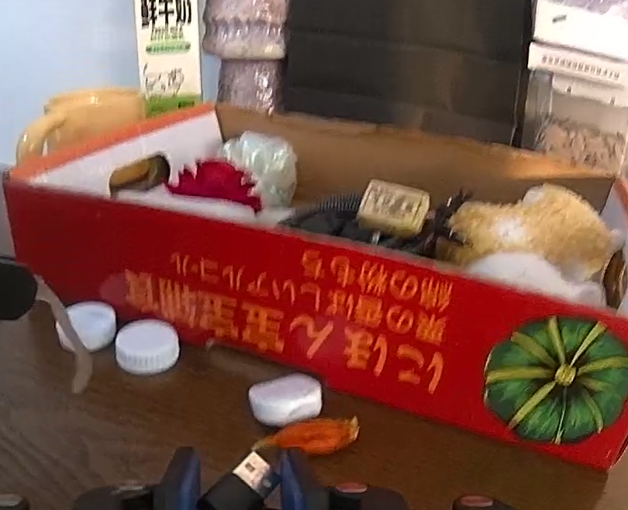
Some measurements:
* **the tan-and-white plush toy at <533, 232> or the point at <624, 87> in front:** tan-and-white plush toy at <533, 232>
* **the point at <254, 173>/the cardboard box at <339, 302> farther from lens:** point at <254, 173>
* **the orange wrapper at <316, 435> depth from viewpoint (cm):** 20.6
